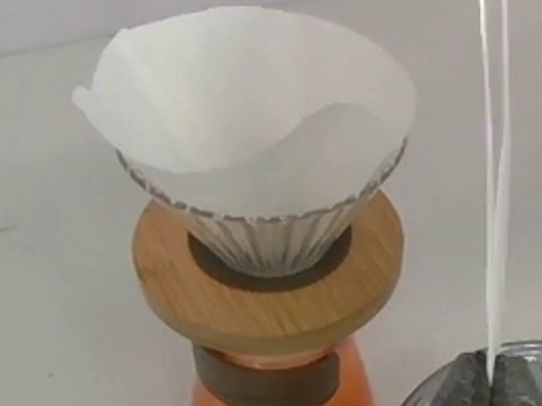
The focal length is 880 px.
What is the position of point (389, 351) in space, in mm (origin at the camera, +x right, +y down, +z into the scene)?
(64, 81, 477)

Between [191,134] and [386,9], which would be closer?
[191,134]

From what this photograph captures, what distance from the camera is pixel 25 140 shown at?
625 mm

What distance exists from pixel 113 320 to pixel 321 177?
0.849 ft

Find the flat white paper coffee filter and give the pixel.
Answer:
(495, 85)

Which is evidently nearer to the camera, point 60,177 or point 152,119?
point 152,119

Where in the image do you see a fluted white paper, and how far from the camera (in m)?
[253, 105], 0.321 m

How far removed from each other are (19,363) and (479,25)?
0.444 meters

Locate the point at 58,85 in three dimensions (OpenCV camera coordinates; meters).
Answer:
(-0.138, -0.079, 0.668)

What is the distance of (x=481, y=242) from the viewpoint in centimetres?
53.6

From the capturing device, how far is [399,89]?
311 mm

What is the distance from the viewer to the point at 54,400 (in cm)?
46.8

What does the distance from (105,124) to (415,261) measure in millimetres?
280

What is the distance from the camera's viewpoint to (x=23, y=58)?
69.4cm

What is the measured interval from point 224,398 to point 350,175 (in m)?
0.133

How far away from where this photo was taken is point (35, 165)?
0.606m

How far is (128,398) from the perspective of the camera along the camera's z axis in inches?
18.35

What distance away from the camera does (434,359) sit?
18.56 inches

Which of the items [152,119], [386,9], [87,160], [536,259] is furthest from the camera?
[386,9]
